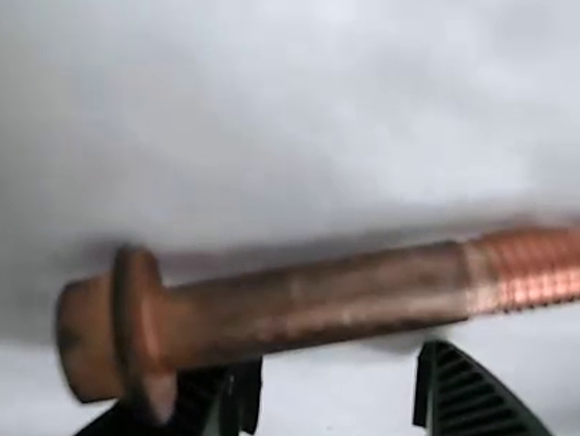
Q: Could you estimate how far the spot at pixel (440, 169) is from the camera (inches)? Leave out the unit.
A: 2.9
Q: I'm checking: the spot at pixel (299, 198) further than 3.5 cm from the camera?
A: yes
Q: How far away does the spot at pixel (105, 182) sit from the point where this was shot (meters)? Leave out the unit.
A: 0.072
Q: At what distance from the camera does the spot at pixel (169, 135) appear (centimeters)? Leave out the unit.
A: 6.5
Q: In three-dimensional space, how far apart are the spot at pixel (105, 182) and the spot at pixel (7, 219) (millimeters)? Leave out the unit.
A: 15
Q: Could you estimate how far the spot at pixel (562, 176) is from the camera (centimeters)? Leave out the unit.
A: 7.7
